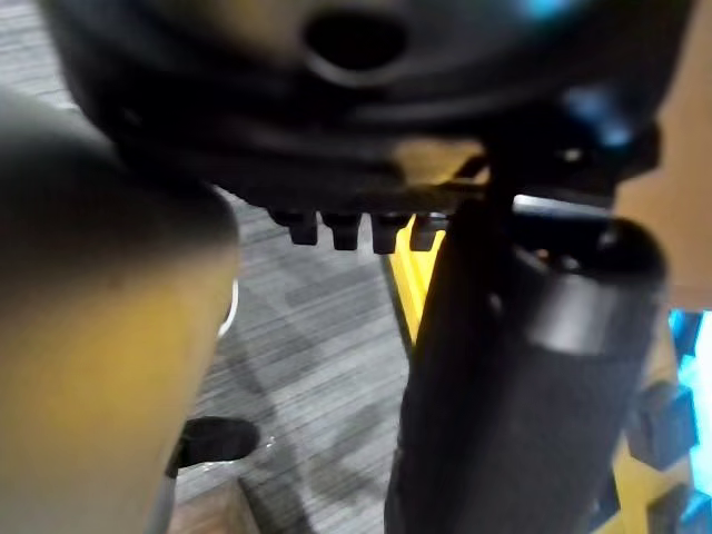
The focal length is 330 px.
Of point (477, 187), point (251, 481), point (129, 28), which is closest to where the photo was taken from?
point (129, 28)

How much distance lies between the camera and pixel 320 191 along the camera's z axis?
68 mm

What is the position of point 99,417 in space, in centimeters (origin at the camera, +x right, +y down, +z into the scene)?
(-5.6, 2.7, 6.8)

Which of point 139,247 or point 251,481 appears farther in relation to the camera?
point 251,481

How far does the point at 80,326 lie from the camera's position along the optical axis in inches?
2.53

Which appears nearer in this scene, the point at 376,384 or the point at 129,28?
the point at 129,28

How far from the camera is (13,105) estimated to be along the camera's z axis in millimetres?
72

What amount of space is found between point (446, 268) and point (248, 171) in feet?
0.130

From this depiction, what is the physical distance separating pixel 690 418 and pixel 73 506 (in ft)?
2.896

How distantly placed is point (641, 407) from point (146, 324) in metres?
0.776

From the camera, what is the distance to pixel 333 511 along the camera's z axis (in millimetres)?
718

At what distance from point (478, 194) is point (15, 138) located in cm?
9.0

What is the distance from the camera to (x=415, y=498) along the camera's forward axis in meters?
0.065

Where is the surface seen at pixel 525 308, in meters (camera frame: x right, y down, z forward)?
(0.020, 0.003, 0.043)

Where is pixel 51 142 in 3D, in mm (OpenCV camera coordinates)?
(-65, -29, 67)

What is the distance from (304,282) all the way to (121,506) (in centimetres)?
57.0

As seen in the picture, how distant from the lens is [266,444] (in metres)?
0.658

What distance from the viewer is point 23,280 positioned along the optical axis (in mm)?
57

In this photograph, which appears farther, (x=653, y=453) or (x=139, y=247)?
(x=653, y=453)

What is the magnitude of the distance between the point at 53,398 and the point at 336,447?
28.26 inches

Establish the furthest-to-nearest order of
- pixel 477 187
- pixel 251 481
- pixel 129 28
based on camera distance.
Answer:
pixel 251 481 > pixel 477 187 > pixel 129 28

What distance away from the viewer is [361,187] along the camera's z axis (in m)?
0.065

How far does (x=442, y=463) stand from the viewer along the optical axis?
5.6 centimetres
